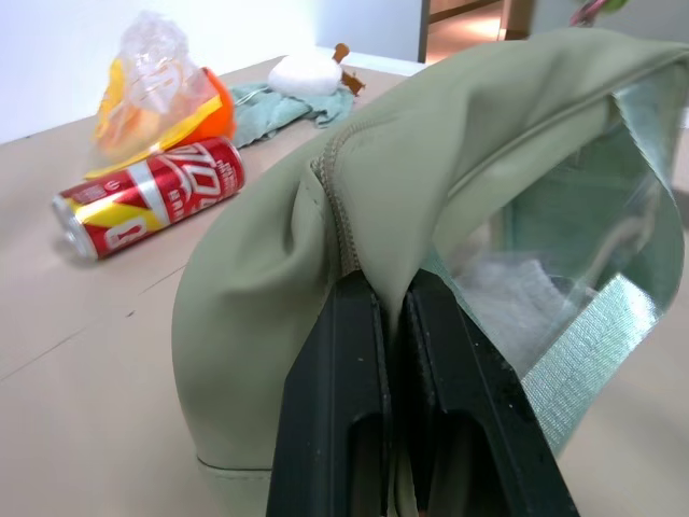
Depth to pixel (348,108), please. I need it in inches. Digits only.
21.3
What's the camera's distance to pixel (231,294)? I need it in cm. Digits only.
9.5
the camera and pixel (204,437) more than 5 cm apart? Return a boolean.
True
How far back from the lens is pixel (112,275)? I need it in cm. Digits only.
31.8
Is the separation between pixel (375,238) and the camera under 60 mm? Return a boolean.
False
